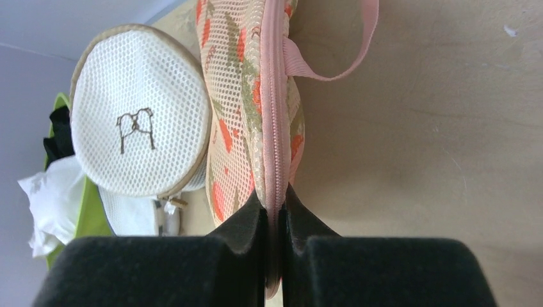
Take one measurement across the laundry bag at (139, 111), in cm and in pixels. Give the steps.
Physical size: about 15.9 cm
Opposite edges: (136, 197), (143, 25)
Size in the image = sqrt((143 - 136)^2 + (197 - 25)^2) = 172 px
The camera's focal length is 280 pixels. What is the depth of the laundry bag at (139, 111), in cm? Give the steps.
Distance from the camera = focal length * physical size / size in the image = 280 * 15.9 / 172 = 25.9 cm
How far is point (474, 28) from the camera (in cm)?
16.3
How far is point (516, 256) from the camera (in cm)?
14.9
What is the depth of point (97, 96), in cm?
25.2
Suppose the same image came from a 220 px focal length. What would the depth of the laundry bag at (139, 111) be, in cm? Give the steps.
Distance from the camera = focal length * physical size / size in the image = 220 * 15.9 / 172 = 20.3 cm
